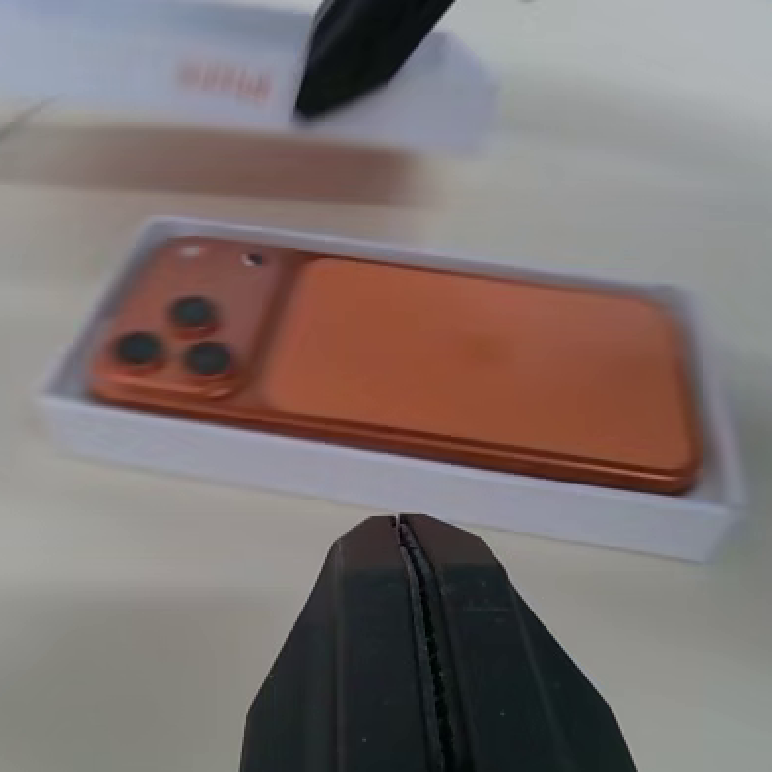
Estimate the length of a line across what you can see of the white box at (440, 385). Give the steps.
True span: about 18.0 cm
Edges: (81, 329), (732, 432)
Span in pixels = sqrt((732 - 81)^2 + (432 - 329)^2) = 659 px
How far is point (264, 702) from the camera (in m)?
0.068
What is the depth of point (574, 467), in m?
0.185
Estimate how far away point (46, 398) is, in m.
0.198
